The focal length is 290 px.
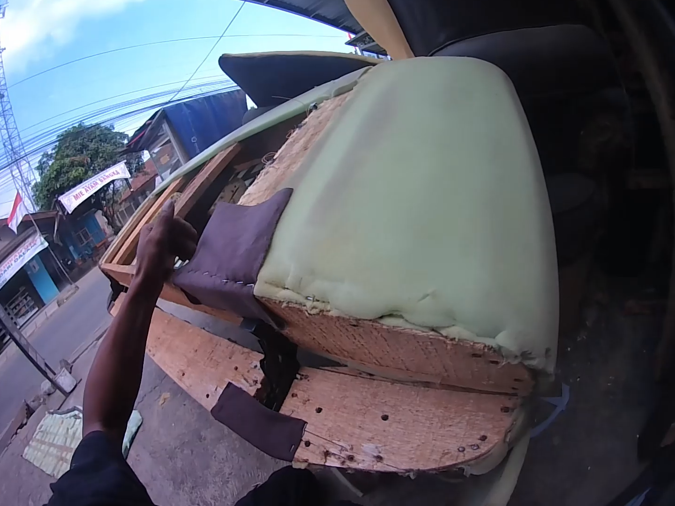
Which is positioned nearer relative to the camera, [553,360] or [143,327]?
[553,360]

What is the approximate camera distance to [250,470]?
72.0 centimetres

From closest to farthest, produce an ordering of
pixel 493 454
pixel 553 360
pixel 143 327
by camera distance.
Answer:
pixel 553 360
pixel 493 454
pixel 143 327

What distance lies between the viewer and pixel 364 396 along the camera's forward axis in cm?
28.2

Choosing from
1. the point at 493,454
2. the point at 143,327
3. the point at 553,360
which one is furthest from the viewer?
the point at 143,327

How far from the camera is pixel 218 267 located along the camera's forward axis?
0.288 meters

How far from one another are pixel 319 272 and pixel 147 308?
287mm

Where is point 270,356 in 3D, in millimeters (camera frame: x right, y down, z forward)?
(-79, 125, 325)

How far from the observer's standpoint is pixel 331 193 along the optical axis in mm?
261

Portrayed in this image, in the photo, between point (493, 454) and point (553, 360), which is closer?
point (553, 360)

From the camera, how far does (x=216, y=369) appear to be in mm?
417

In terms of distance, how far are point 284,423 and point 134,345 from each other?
0.233m

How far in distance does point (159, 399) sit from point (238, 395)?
121.3cm

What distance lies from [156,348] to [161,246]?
0.362 meters

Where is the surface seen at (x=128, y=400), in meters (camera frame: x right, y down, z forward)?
(-0.286, 0.205, 0.281)

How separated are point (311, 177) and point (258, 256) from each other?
0.105 m

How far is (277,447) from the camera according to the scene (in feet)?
0.915

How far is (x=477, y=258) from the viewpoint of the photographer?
17.7 cm

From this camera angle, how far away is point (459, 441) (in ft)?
0.670

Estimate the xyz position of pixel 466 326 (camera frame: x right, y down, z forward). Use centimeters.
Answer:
(8.1, 4.4, 16.2)

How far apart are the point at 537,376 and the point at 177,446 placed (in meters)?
1.274

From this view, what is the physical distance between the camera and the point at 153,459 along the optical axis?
0.782 meters
